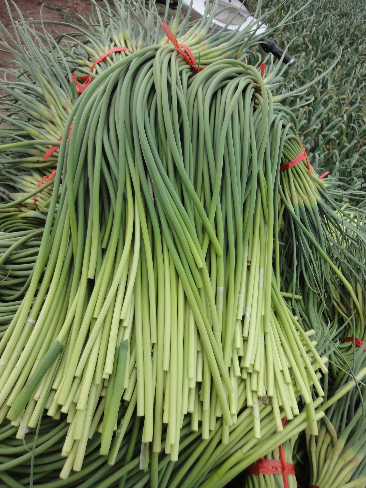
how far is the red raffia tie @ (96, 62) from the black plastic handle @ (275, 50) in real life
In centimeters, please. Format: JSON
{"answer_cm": 43.4}
